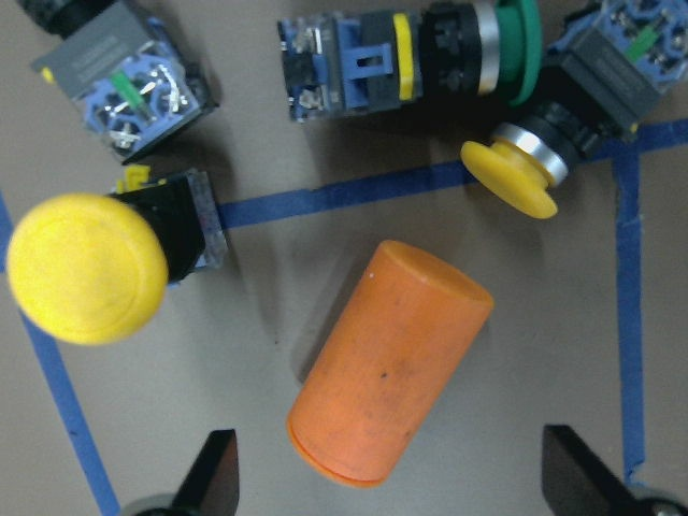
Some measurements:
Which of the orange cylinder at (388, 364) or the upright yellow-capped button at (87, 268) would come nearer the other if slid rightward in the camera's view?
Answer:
the upright yellow-capped button
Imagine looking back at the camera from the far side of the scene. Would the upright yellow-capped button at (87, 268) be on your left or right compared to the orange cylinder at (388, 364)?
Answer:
right
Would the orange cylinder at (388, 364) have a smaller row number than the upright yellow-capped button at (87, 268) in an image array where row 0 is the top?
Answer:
no
